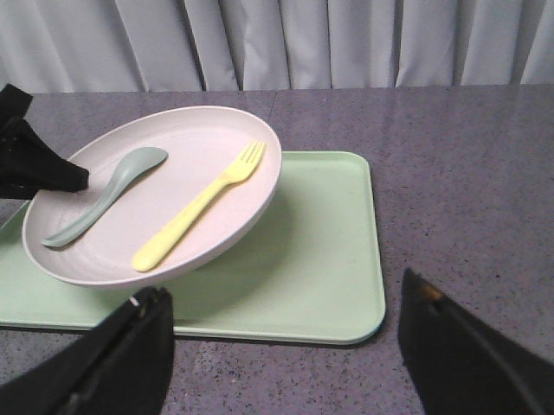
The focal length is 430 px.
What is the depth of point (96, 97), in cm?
73.2
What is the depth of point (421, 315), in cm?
9.9
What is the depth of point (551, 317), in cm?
32.4
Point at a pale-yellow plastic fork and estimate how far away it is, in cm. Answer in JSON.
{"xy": [162, 242], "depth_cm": 34.7}
